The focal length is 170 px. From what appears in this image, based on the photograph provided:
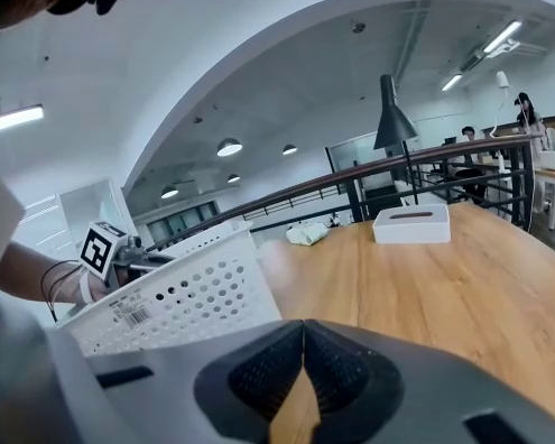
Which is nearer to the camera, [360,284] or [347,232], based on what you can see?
[360,284]

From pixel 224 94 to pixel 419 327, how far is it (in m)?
4.130

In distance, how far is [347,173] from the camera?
976 mm

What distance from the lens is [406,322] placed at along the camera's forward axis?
0.186m

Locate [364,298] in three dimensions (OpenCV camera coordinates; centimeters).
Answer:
(16.8, 15.0, 27.8)

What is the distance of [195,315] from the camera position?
0.576 feet

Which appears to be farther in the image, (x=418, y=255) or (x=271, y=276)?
(x=271, y=276)

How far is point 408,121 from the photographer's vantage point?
34.2 cm

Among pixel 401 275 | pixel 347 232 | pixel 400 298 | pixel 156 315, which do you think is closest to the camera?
pixel 156 315

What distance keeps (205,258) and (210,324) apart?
0.281 ft

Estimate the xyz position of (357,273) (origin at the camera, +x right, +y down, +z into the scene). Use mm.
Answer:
(191, 123, 365)

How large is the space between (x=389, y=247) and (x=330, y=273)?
190 millimetres

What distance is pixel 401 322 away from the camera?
191 millimetres

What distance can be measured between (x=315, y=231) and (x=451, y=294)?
1.640 ft

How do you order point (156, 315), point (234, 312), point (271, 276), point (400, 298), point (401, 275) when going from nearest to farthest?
point (156, 315) < point (234, 312) < point (400, 298) < point (401, 275) < point (271, 276)

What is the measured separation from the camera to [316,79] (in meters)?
3.188

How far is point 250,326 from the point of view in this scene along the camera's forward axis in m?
0.208

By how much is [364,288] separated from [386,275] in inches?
2.47

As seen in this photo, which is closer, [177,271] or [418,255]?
[177,271]

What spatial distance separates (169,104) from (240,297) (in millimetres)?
2024

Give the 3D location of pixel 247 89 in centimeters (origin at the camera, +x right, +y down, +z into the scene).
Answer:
(-69.3, -272.0, 302.3)

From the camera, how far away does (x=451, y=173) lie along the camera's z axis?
5.626ft

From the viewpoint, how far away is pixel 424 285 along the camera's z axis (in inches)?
9.06
